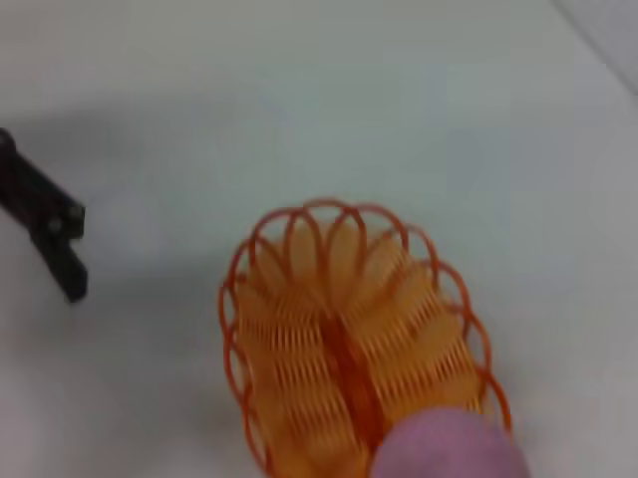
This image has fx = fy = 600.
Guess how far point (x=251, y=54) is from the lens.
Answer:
48.4 cm
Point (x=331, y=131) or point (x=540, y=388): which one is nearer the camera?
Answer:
point (x=540, y=388)
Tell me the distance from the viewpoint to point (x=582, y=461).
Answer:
30.2 cm
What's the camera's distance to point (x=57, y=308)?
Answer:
34.7 cm
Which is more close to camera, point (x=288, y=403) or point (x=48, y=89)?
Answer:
point (x=288, y=403)
